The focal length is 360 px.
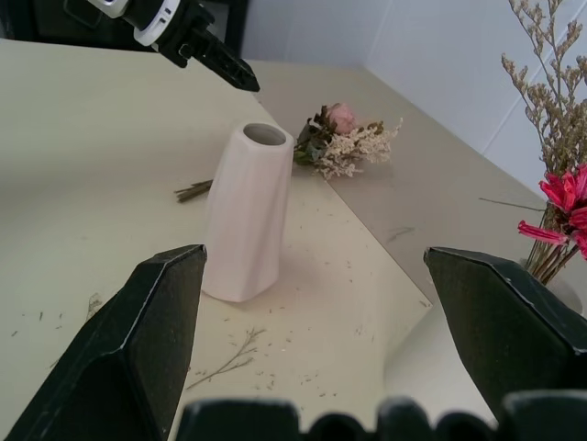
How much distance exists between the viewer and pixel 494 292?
0.073 meters

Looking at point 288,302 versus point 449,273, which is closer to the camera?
point 449,273

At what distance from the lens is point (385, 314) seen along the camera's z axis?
0.353 metres

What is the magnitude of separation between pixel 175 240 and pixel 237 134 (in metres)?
0.155

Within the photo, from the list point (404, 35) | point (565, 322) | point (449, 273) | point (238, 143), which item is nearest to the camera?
point (565, 322)

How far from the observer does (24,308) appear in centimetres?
26.3

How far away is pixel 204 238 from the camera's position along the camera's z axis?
287mm

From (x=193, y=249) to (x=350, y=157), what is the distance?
44.5cm

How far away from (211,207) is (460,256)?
0.210 m

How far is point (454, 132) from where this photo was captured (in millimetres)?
742

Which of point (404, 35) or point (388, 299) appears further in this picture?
point (404, 35)

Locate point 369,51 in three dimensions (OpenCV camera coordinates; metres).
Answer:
(0.198, -0.419, 0.900)

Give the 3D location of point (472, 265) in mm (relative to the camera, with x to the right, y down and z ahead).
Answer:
(41, 10, 81)

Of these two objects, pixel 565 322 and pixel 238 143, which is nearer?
pixel 565 322

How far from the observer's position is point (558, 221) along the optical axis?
19.0 cm

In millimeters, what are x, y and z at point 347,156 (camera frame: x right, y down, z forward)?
(80, -88, 506)

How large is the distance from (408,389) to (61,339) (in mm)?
251

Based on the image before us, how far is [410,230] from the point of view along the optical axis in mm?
470

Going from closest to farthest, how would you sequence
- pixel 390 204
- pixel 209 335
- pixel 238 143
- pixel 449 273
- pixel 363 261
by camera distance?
pixel 449 273 → pixel 238 143 → pixel 209 335 → pixel 363 261 → pixel 390 204

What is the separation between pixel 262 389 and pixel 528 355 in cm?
23.5

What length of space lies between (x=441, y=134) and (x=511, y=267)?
2.525 ft

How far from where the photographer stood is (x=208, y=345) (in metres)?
0.280

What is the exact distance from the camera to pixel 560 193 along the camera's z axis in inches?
7.47
